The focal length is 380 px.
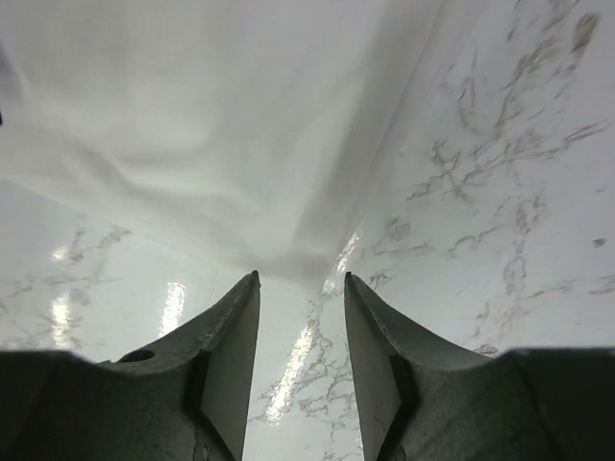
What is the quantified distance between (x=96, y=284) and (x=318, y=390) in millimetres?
154

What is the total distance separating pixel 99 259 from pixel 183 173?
8.0 cm

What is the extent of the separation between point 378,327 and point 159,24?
0.496 feet

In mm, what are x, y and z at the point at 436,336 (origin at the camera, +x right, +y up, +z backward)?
(30, -24, -86)

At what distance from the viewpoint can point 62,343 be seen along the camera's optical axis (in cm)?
25.1

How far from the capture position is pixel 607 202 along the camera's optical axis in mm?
171

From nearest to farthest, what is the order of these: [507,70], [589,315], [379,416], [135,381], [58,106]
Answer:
[135,381]
[379,416]
[507,70]
[58,106]
[589,315]

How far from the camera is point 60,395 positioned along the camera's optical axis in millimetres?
35

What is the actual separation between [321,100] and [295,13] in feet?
0.12

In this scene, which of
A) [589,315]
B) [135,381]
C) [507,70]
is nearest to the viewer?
[135,381]

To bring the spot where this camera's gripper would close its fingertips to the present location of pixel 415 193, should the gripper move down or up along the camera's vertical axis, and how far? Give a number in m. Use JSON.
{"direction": "up", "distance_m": 0.039}

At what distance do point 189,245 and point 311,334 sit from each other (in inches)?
3.47

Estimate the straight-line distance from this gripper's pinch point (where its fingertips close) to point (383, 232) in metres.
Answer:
0.06

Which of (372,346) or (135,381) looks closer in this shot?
(135,381)

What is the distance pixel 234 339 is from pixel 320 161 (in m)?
0.10

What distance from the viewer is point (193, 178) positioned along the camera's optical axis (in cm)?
18.7

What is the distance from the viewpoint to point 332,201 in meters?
0.18

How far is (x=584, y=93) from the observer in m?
0.15

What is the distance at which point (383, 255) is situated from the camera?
19.5cm

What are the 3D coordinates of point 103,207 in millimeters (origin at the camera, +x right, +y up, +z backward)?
(-108, 13, -200)

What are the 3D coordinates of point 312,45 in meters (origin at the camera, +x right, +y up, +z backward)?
(0.003, 0.077, -0.154)

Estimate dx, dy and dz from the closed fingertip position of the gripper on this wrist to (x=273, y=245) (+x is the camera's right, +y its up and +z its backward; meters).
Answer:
(-0.015, 0.013, -0.050)

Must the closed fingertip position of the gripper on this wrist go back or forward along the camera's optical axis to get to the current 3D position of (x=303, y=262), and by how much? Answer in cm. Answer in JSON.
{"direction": "forward", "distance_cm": 5.3}

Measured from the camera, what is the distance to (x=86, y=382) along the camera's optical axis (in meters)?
0.04

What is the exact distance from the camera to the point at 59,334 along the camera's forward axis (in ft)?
0.81

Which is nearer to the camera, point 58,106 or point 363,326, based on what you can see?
point 363,326

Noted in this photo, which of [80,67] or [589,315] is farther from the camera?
[589,315]
